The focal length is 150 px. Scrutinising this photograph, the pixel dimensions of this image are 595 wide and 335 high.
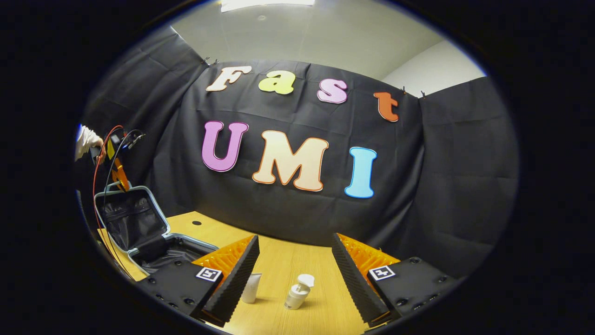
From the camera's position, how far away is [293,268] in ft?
1.708

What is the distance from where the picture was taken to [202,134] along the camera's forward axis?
859 millimetres

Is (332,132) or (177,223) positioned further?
(332,132)

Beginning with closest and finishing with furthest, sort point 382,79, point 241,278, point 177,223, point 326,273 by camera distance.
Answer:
point 241,278 → point 326,273 → point 177,223 → point 382,79

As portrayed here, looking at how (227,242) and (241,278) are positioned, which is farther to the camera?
(227,242)

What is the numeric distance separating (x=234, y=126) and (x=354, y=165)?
2.550 ft

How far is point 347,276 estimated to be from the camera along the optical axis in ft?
0.273

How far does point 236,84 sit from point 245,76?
137 millimetres

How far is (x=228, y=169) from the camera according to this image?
0.806 meters

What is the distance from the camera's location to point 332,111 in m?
0.944

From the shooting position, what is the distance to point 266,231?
81.2cm

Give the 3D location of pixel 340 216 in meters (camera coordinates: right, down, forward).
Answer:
(0.235, 0.279, 0.788)

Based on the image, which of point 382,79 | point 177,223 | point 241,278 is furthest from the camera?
point 382,79

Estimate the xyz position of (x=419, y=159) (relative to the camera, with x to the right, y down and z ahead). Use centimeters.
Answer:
(88.6, -11.1, 83.6)

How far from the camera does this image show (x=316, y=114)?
936 mm

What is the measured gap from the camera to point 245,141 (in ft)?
2.761

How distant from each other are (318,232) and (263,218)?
326 mm

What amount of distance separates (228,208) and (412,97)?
6.004 ft

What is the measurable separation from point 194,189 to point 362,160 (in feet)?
3.646

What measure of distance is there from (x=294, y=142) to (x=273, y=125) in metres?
0.189

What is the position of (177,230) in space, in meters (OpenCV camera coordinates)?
(-0.627, 0.338, 0.534)

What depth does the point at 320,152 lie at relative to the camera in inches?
34.25

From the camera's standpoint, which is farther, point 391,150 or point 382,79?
point 382,79
